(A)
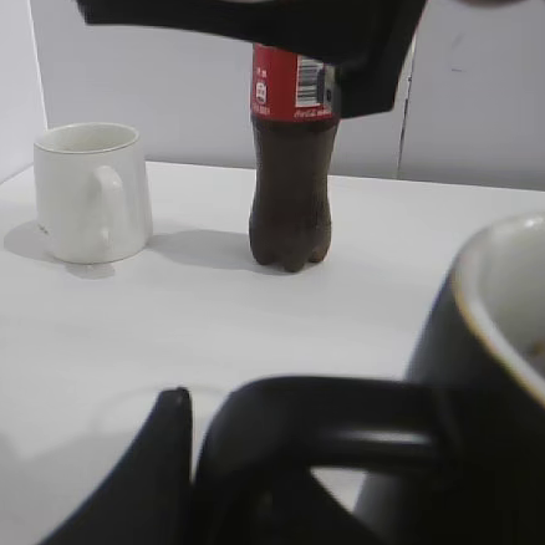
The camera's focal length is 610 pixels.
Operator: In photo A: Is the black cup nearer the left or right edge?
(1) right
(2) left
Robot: (1) right
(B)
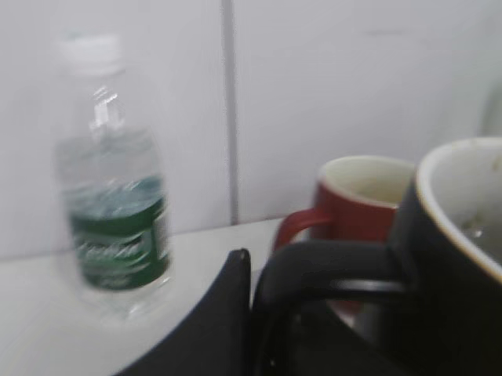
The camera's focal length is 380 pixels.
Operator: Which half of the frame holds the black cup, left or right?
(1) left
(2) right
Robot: (2) right
